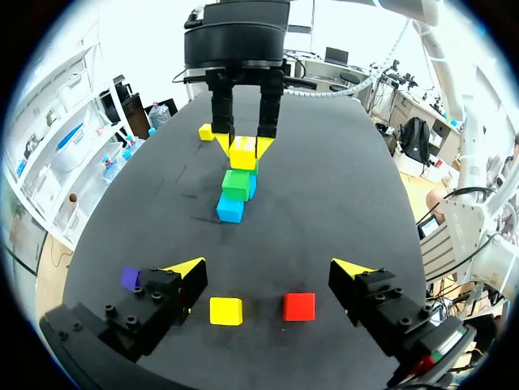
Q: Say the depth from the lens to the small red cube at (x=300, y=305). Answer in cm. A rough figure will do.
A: 15cm
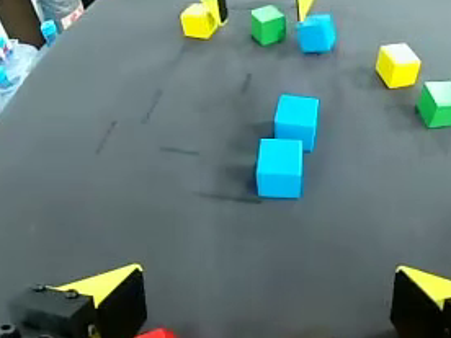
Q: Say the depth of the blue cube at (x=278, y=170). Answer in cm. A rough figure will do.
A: 23cm
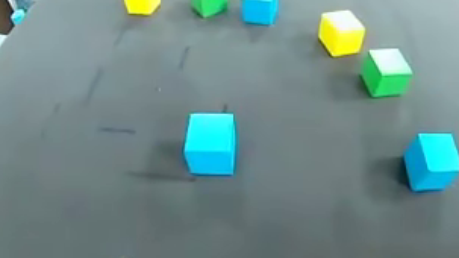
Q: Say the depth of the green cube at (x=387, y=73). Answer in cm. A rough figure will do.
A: 23cm
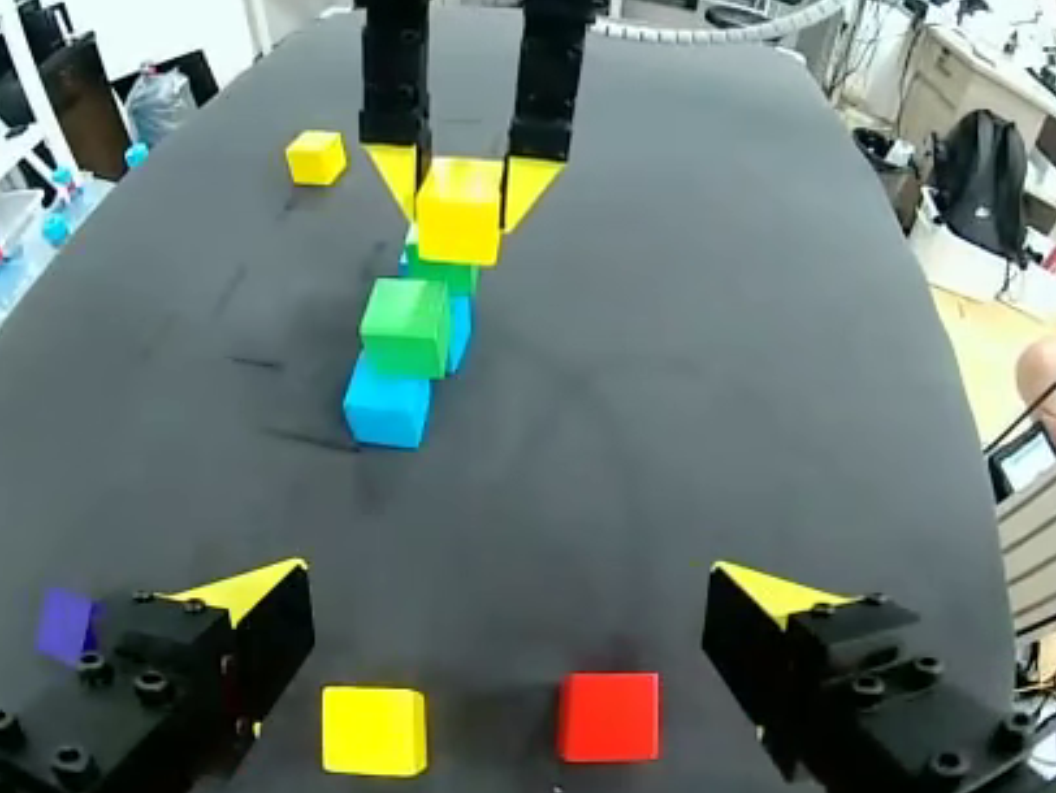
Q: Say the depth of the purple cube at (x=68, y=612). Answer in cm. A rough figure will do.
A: 15cm
